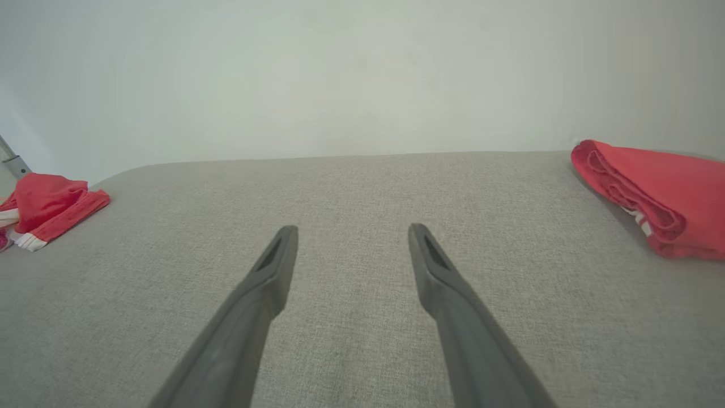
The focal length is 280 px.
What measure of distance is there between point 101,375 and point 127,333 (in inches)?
1.29

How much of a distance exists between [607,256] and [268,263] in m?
0.241

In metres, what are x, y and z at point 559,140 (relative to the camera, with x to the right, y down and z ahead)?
(0.366, -0.157, 0.513)

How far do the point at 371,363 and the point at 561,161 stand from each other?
13.37 inches

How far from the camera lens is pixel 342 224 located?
278 mm

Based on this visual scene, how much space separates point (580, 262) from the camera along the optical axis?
20.3cm

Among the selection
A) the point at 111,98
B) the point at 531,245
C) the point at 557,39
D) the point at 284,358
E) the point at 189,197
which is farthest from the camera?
the point at 111,98

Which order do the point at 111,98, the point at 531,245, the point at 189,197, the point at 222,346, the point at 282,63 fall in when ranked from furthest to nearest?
the point at 111,98, the point at 282,63, the point at 189,197, the point at 531,245, the point at 222,346

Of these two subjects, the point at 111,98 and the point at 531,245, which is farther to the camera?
the point at 111,98

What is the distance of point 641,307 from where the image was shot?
0.169 meters

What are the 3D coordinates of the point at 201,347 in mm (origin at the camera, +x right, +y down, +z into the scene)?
(-37, 28, 63)

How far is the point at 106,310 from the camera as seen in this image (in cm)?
23.4

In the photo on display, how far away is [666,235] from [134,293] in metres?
0.427

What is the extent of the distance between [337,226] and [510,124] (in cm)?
43.0

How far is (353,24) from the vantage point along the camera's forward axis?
1.608ft

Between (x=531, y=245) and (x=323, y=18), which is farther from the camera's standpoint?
(x=323, y=18)

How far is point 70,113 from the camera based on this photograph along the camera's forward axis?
2.487 ft

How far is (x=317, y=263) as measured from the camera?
0.783ft

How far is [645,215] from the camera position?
20.2 cm

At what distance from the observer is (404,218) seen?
272mm

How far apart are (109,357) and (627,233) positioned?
0.418 meters

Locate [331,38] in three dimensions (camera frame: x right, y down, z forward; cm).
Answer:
(-5.8, -34.4, 51.0)

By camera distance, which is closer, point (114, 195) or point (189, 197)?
point (189, 197)
